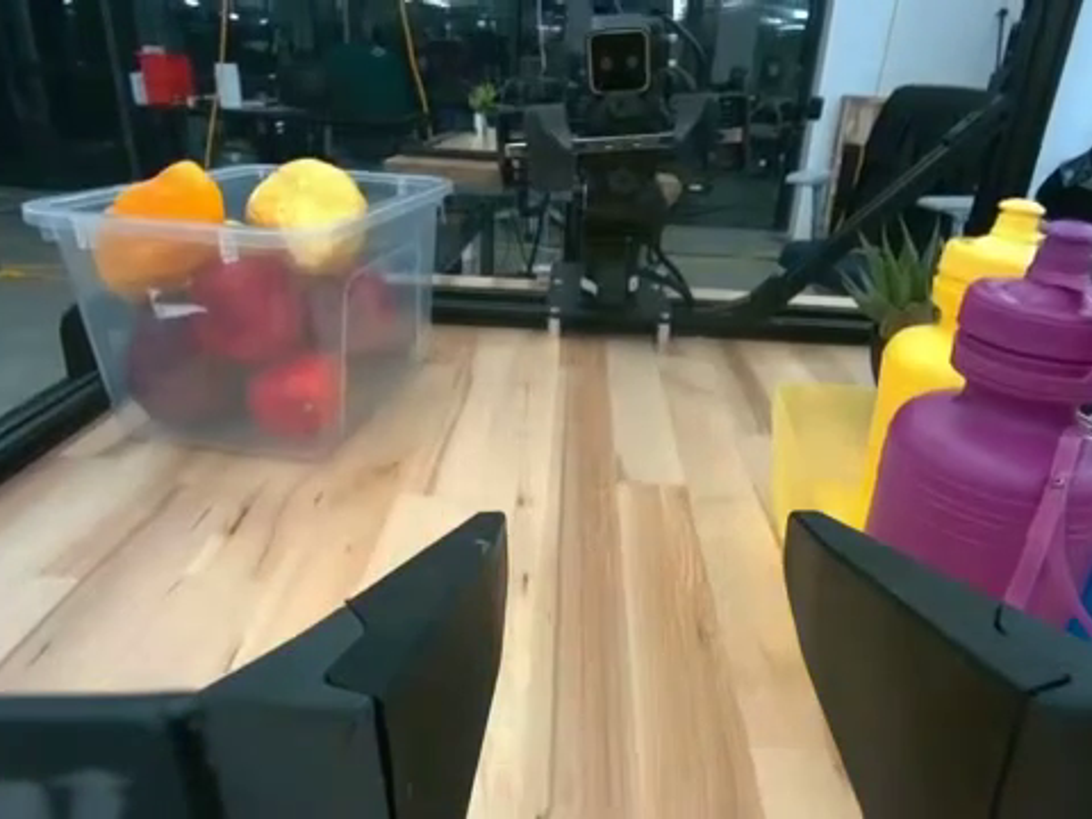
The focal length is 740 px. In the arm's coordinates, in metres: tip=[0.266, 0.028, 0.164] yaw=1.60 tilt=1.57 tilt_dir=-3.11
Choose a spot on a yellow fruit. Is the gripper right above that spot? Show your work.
Yellow fruit: pixel (315, 203)
Where the gripper would land: below the picture
Gap right in the picture ≈ -0.172 m
Gap up in the picture ≈ 0.338 m
Picture right, in the arm's axes = (cos(yaw), sin(yaw)) = (cos(1.60), sin(1.60)) = (-0.029, 1.000)
Picture up, in the arm's axes = (-sin(yaw), cos(yaw)) = (-1.000, -0.029)
Move = gap right × picture right + gap up × picture up = -0.172 × (-0.029, 1.000) + 0.338 × (-1.000, -0.029) = (-0.333, -0.182) m
Target = tip + move = (0.266, 0.028) + (-0.333, -0.182) = (-0.067, -0.154) m
Length of the move = √((-0.333)² + (-0.182)²) = 0.379 m
Lined up (within 0.02 m)? 0.379 ≥ 0.02, so no
